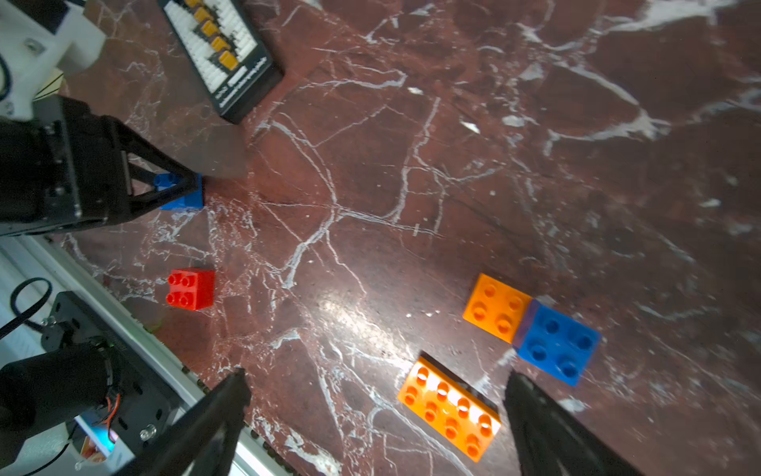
Aligning the claw with the long orange brick at (450, 411) in the gripper's frame takes 0.05 m to the right and 0.10 m down.
The left/right gap between the gripper fingers and the red brick at (191, 288) measures 0.17 m to the left.
The horizontal offset in the image from the tool tip to the orange square brick at (496, 306) is 0.08 m to the right.
The black board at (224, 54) lies ahead of the gripper tips, along the gripper axis, by 0.21 m.
The approach depth from the fingertips to the red brick at (191, 288) is about 0.13 m.
